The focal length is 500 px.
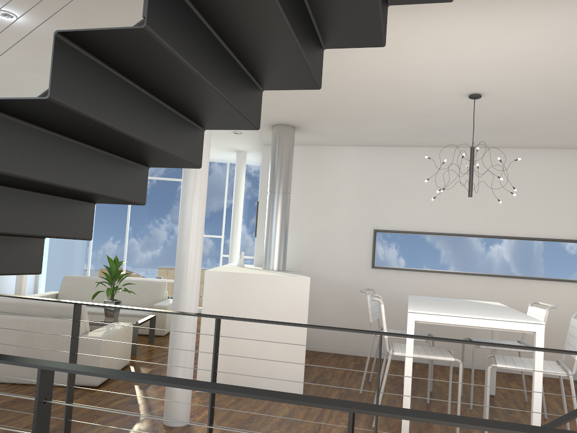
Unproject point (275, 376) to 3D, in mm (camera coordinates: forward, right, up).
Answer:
(3510, -89, -1034)

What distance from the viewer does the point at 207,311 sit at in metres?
3.51

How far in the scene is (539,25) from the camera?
8.06 feet

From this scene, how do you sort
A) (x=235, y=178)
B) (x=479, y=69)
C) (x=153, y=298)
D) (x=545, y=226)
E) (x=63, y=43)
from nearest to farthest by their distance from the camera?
1. (x=63, y=43)
2. (x=479, y=69)
3. (x=545, y=226)
4. (x=153, y=298)
5. (x=235, y=178)

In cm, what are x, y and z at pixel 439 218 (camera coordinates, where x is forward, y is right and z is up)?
(508, 153, 11)

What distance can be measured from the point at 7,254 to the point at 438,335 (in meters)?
4.09

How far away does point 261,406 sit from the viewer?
3248 mm

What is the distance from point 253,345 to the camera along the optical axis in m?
3.51

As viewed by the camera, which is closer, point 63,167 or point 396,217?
point 63,167

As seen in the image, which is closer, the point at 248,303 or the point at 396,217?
the point at 248,303

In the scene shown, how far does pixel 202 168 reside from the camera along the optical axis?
2.86 meters

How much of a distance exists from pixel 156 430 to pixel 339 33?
2188 millimetres

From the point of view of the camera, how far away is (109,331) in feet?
11.9

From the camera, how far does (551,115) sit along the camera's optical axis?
3.85 meters

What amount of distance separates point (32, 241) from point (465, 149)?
13.7ft

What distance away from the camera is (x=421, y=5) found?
7.69ft

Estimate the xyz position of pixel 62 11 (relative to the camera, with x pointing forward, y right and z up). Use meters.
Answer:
(3.10, -1.40, 1.35)

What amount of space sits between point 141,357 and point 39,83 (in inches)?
105

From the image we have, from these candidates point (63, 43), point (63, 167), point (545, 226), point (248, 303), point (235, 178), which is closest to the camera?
point (63, 43)

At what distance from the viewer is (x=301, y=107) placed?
4090 mm

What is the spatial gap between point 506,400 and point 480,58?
8.31 feet

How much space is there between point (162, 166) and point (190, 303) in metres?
0.98
